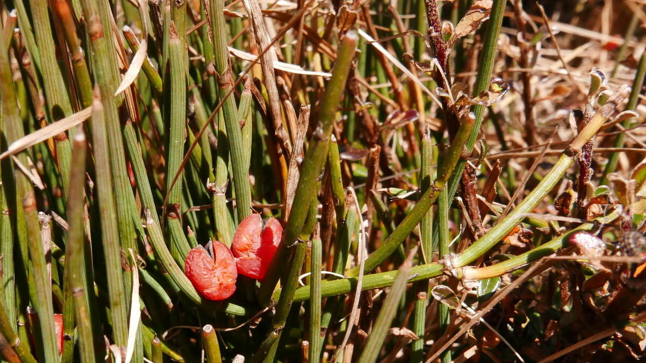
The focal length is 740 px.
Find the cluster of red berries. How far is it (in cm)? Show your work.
Pixel: (235, 261)
Opposite edges: (194, 285), (281, 226)
Apparent size = √((281 − 194)² + (285 − 226)²) = 105 px
Real size ≈ 1.3 cm
Depth = focal length × real size / apparent size = 740 × 1.3 / 105 = 9.2 cm
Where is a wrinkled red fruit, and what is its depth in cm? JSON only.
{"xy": [256, 245], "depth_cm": 9.3}
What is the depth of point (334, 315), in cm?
10.7
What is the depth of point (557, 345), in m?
0.096
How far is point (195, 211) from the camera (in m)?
0.107
